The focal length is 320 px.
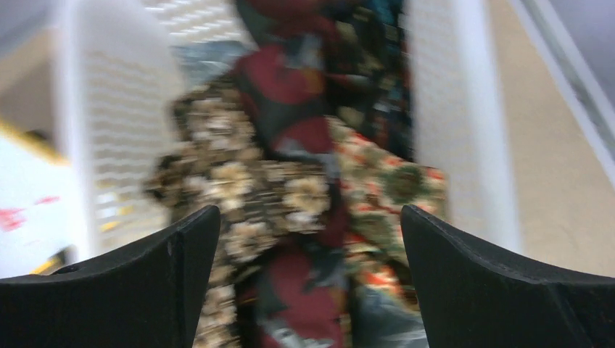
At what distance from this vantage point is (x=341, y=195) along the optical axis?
21.3 centimetres

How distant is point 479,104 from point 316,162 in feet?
0.368

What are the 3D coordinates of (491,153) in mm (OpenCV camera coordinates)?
(120, -18, 211)

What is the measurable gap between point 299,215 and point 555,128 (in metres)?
0.212

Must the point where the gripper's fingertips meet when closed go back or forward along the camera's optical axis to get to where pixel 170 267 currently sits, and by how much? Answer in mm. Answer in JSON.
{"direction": "back", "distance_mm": 52}

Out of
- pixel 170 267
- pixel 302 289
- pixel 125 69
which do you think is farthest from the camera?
pixel 125 69

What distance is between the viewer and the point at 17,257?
300 millimetres

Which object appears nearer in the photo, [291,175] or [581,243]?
[291,175]

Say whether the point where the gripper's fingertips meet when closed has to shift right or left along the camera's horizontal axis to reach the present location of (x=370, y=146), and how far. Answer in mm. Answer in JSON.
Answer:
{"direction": "right", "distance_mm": 41}

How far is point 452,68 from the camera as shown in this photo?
204 millimetres

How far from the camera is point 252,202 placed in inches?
7.81

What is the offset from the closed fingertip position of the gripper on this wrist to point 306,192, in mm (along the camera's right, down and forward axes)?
(-3, -7, 56)

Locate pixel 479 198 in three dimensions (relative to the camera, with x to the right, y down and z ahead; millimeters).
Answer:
(115, 13, 218)

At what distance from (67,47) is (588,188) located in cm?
38.6

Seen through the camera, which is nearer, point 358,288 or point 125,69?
point 358,288

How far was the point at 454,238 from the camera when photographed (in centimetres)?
10.0

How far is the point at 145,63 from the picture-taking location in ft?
0.809

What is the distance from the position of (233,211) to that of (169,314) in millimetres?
105

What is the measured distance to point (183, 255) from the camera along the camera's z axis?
10.7cm

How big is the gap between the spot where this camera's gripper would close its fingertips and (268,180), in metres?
0.060

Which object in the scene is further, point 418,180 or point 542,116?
point 542,116

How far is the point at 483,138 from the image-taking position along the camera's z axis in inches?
8.30

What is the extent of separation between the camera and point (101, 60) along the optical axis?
8.67 inches

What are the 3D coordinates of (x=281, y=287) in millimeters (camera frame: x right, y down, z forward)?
(-21, 71, 207)

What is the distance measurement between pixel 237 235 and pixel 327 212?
60mm

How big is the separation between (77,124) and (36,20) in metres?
0.251

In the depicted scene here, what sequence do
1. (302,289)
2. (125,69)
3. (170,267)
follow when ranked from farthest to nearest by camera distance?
(125,69) > (302,289) > (170,267)
